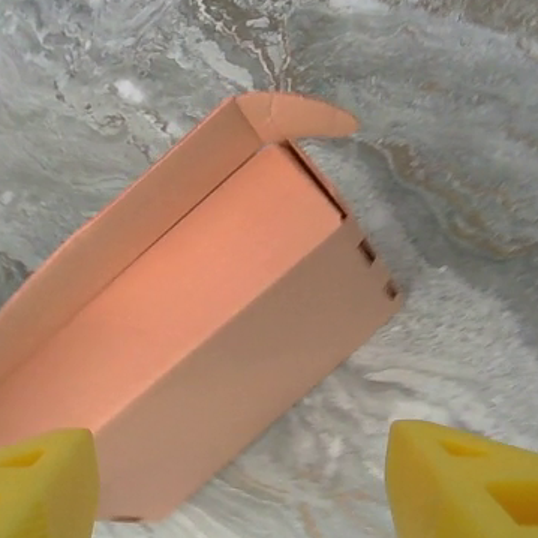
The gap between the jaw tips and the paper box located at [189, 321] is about eighty-seven millimetres.
